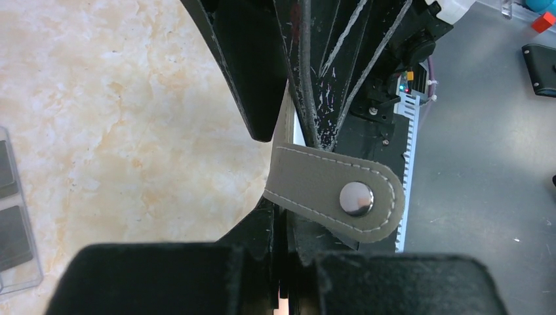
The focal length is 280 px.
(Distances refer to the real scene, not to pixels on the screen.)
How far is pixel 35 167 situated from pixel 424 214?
51.4cm

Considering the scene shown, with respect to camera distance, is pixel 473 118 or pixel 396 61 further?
pixel 473 118

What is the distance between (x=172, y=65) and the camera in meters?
0.409

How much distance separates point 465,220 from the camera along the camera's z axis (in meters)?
0.424

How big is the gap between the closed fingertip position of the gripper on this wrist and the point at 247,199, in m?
0.233

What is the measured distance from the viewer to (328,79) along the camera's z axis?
0.373ft

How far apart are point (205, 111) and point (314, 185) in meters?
0.342

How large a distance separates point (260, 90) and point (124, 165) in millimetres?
287

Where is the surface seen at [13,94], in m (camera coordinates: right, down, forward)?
(-0.340, -0.080, 0.354)

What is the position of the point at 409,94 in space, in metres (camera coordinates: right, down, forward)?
(0.215, -0.107, 0.478)

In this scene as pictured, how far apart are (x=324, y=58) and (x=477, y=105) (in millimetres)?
515

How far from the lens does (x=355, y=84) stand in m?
0.127

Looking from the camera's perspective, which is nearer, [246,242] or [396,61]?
[246,242]

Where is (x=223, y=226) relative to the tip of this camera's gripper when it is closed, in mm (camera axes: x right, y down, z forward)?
(-75, 68, 209)

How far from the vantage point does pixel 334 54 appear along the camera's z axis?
0.112 meters

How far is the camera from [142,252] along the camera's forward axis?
0.033 metres

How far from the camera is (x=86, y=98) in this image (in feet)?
1.217

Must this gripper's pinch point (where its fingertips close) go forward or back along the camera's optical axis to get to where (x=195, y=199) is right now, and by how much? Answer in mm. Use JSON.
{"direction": "forward", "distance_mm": 212}

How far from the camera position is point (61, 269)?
0.310 metres

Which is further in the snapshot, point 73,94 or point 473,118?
point 473,118

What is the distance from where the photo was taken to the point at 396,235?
0.394 metres

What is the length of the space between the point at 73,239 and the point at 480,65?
704 millimetres

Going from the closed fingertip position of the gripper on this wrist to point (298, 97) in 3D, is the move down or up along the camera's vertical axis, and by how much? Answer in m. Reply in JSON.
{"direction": "up", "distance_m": 0.043}

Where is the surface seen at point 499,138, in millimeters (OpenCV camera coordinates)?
(375, -34, 485)

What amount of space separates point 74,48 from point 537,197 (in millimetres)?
745

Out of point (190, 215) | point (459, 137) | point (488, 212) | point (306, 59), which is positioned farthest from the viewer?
point (459, 137)

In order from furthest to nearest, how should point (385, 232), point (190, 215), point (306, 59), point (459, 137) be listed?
1. point (459, 137)
2. point (190, 215)
3. point (306, 59)
4. point (385, 232)
